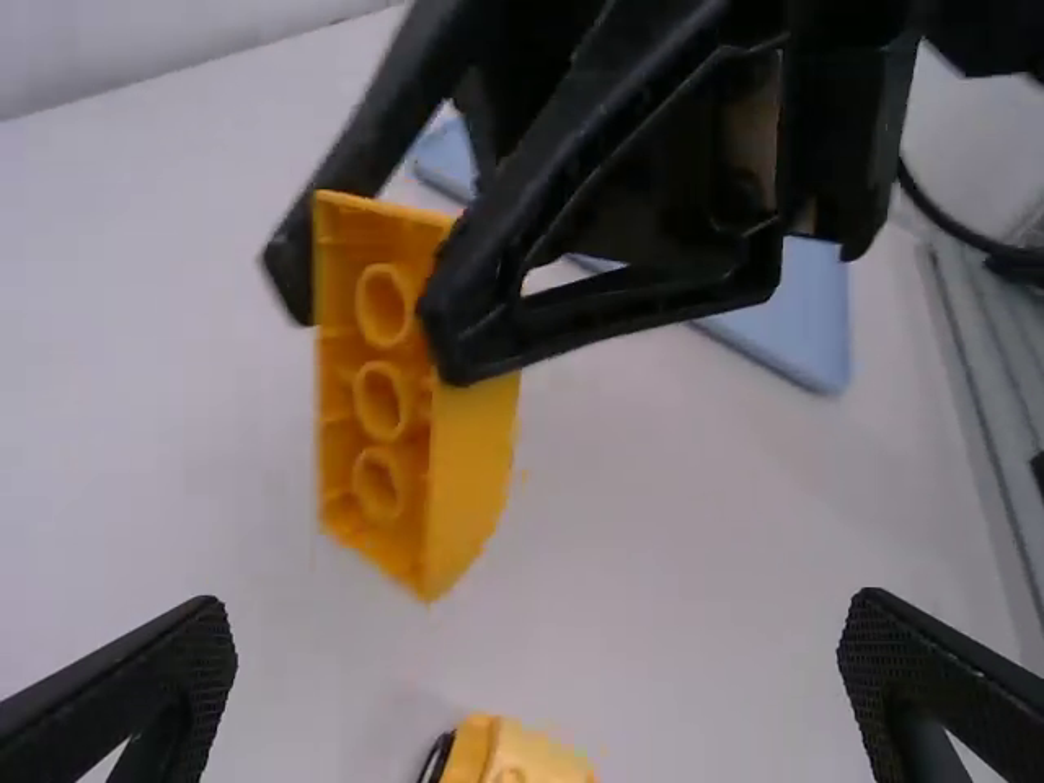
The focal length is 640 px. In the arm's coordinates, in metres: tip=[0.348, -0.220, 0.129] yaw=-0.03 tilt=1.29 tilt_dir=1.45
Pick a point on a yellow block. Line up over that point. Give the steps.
Yellow block: pixel (475, 473)
Going straight down, the gripper lands: below the picture
Offset right in the picture ≈ -0.013 m
Offset up in the picture ≈ 0.016 m
Picture right, in the arm's axes = (cos(yaw), sin(yaw)) = (cos(-0.03), sin(-0.03)) = (1.000, -0.030)
Picture up, in the arm's axes = (-sin(yaw), cos(yaw)) = (0.030, 1.000)
Move = offset right · picture right + offset up · picture up = -0.013 · (1.000, -0.030) + 0.016 · (0.030, 1.000) = (-0.013, 0.016) m
New position = tip + move = (0.348, -0.220) + (-0.013, 0.016) = (0.335, -0.204) m
Length of the move = √((-0.013)² + 0.016²) = 0.021 m
Lined up before the move (within 0.02 m)? 0.021 ≥ 0.02, so no
